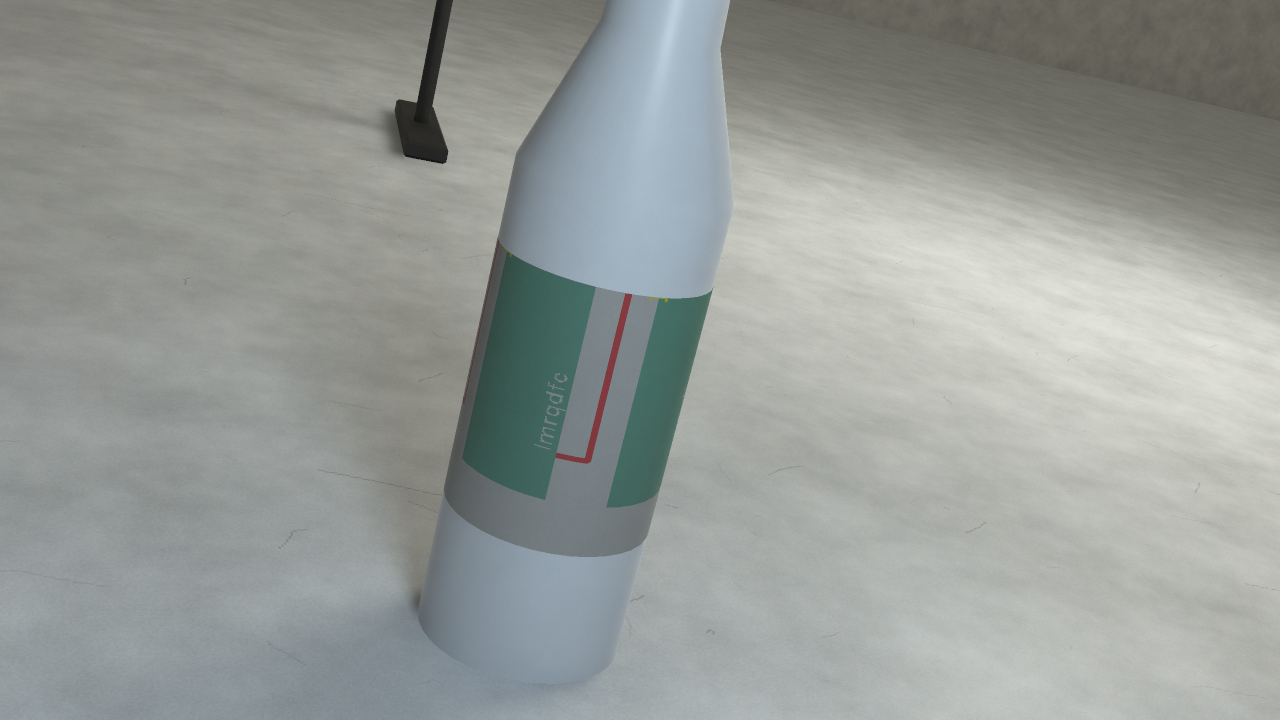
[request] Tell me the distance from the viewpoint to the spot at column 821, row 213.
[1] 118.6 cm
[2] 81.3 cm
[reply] 1
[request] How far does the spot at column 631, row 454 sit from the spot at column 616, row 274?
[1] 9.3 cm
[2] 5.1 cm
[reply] 2
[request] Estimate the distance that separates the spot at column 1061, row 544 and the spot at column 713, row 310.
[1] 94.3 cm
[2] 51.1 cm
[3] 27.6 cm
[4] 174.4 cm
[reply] 3
